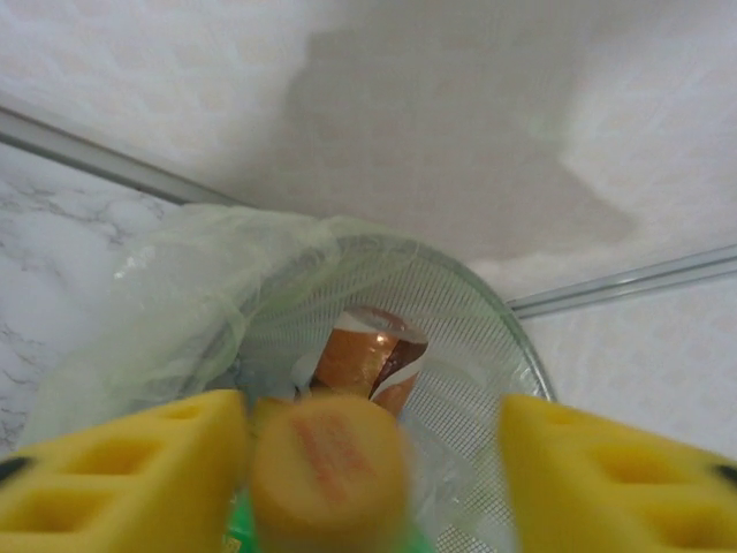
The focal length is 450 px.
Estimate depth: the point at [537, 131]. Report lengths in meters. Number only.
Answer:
0.386
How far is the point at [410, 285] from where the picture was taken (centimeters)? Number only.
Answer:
26.1
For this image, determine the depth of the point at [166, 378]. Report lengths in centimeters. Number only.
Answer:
13.8
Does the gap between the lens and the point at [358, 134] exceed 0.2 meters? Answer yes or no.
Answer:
yes
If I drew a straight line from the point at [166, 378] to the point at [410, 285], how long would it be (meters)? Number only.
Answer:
0.153
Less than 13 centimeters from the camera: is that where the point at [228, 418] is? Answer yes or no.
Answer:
yes
